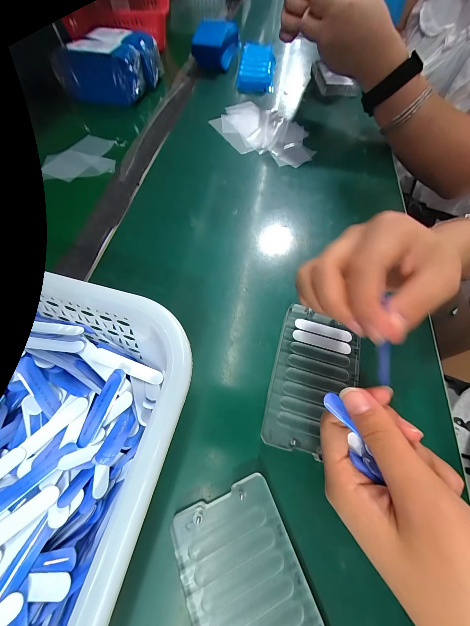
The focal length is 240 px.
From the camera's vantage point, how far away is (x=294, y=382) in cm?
20.0

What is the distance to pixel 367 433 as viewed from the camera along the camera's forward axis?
0.410 ft

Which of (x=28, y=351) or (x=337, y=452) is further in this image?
(x=28, y=351)

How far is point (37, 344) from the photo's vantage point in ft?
0.54

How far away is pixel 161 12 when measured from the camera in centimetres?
50.4

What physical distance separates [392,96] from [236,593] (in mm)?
536

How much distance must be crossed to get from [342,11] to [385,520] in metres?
0.50

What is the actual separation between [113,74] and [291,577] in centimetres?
63.6

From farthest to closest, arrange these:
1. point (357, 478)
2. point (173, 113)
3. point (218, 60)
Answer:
point (218, 60) > point (173, 113) > point (357, 478)

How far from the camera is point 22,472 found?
0.487ft

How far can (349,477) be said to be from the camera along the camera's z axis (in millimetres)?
128

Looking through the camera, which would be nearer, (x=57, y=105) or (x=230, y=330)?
(x=230, y=330)

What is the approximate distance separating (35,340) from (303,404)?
201 mm

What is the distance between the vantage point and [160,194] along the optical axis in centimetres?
31.5

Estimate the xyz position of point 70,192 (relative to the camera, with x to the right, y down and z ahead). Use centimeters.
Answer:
(-21.5, -15.8, 31.6)

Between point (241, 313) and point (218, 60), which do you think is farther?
point (218, 60)

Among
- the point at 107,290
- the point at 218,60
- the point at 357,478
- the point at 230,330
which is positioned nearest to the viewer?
the point at 357,478

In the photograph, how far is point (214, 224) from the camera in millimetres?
293

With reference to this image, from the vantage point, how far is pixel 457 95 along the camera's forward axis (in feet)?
1.18

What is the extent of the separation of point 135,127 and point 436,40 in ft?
1.76

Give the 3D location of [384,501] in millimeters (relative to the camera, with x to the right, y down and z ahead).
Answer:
(73, 92, 118)

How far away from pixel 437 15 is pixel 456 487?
687 millimetres

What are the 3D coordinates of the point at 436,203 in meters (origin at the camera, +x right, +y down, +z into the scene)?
(0.396, -0.215, 0.474)
